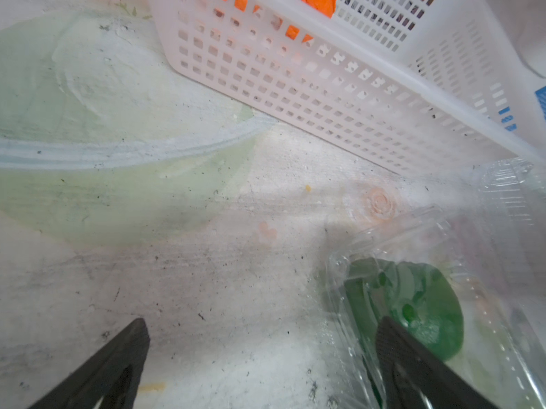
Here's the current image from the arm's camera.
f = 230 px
left-right and up-down from the tool axis to the white perforated basket @ (402,84): Right by 8.2 cm and up by 8.3 cm.
the white perforated basket @ (402,84) distance to camera: 13.9 cm.
